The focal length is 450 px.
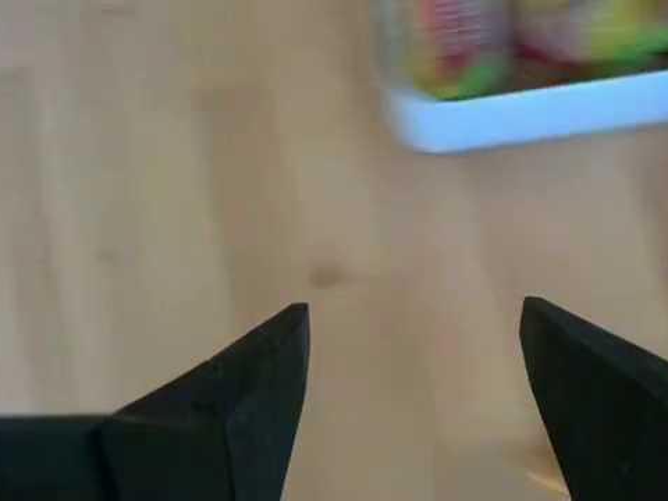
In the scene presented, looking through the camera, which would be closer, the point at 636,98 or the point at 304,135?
the point at 636,98

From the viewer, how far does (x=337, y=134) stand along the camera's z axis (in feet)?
0.851

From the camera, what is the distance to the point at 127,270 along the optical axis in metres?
0.264

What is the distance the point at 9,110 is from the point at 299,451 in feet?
0.862

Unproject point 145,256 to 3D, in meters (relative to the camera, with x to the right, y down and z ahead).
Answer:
(-0.106, 0.004, 0.264)

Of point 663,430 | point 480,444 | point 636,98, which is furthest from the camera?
point 480,444

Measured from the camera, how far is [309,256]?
253mm

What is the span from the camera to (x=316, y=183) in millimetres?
257

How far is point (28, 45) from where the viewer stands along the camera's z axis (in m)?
0.287

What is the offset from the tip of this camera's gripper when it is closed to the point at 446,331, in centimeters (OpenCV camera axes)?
(4.2, 2.5, 13.2)

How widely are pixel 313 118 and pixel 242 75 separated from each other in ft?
0.165

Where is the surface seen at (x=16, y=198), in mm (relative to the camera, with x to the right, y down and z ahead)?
(-185, -30, 276)

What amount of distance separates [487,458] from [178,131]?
25.0 cm

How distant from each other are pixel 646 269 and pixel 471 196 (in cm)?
10.3

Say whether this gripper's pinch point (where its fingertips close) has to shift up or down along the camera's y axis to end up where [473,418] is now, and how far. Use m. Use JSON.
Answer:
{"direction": "down", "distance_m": 0.070}

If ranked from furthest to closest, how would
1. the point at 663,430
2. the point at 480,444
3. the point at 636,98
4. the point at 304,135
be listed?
the point at 304,135 > the point at 480,444 > the point at 636,98 > the point at 663,430

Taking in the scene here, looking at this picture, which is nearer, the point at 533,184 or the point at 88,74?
the point at 533,184

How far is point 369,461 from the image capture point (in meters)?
0.237

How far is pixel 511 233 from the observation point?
0.242 metres

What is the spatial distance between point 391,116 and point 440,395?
6.21 inches

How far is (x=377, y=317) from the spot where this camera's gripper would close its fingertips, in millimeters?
138

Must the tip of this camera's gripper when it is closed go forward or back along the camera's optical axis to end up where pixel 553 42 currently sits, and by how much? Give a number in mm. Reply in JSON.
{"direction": "forward", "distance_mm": 72}

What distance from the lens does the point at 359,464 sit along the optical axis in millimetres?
237

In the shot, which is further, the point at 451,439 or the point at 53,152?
the point at 53,152

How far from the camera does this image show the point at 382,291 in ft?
0.808

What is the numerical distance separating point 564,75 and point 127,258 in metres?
0.242

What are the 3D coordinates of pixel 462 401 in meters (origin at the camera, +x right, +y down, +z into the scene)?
(0.069, 0.080, 0.235)
